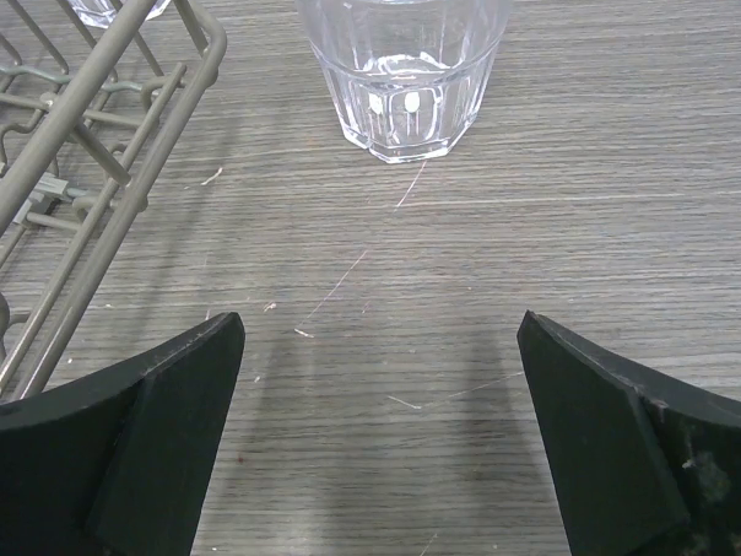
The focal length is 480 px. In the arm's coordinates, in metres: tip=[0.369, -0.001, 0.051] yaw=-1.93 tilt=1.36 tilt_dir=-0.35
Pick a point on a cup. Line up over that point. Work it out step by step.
Cup: pixel (405, 37)
Spot straight below the gripper: (384, 360)
Error right in the picture ≈ 0.010 m
Error up in the picture ≈ 0.085 m
Picture right, in the arm's axes = (cos(yaw), sin(yaw)) = (cos(-1.93), sin(-1.93)) = (-0.352, -0.936)
Picture up, in the arm's axes = (-sin(yaw), cos(yaw)) = (0.936, -0.352)
Move = error right * picture right + error up * picture up = 0.010 * (-0.352, -0.936) + 0.085 * (0.936, -0.352) = (0.076, -0.039) m
Goal = tip + move = (0.369, -0.001) + (0.076, -0.039) = (0.445, -0.040) m
Distance to move = sqrt(0.076^2 + (-0.039)^2) = 0.085 m
Lined up before the move (within 0.02 m)? 0.085 >= 0.02, so no
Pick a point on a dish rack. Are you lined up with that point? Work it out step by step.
Dish rack: pixel (44, 199)
Spot straight below the gripper: (384, 360)
Error right in the picture ≈ -0.153 m
Error up in the picture ≈ 0.073 m
Picture right, in the arm's axes = (cos(yaw), sin(yaw)) = (cos(-1.93), sin(-1.93)) = (-0.352, -0.936)
Picture up, in the arm's axes = (-sin(yaw), cos(yaw)) = (0.936, -0.352)
Move = error right * picture right + error up * picture up = -0.153 * (-0.352, -0.936) + 0.073 * (0.936, -0.352) = (0.122, 0.118) m
Goal = tip + move = (0.369, -0.001) + (0.122, 0.118) = (0.491, 0.117) m
Distance to move = sqrt(0.122^2 + 0.118^2) = 0.170 m
Lined up (within 0.02 m)? 0.170 >= 0.02, so no
